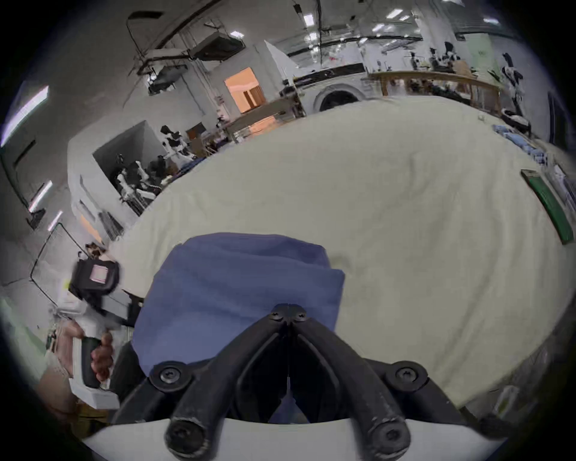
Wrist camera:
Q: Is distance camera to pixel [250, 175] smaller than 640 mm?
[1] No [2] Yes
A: [2] Yes
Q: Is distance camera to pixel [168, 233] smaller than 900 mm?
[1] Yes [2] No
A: [1] Yes
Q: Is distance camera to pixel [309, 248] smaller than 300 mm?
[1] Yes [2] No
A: [1] Yes
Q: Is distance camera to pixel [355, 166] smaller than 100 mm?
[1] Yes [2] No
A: [2] No
